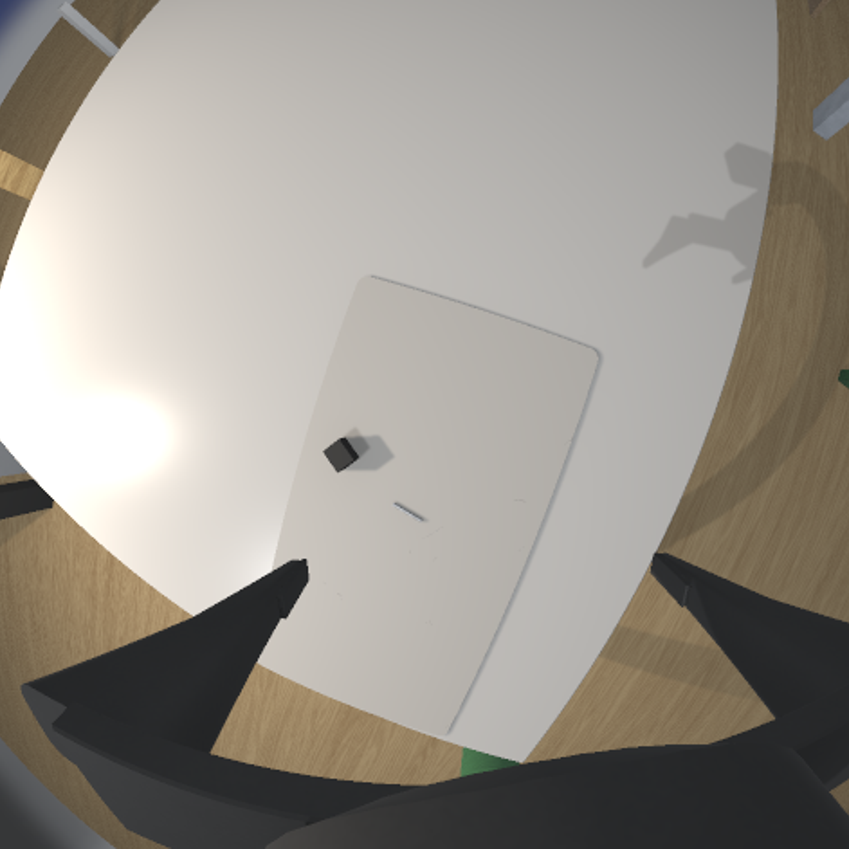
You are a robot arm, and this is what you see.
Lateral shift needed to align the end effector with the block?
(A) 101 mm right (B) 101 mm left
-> B
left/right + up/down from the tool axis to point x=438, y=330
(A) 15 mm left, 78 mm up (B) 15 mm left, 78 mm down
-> A
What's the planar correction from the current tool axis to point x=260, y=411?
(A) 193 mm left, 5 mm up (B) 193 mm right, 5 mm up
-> A
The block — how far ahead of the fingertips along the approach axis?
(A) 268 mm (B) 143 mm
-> A
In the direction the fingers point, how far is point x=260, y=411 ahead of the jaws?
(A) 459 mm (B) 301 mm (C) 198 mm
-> B
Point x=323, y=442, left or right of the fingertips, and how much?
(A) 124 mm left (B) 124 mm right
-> A
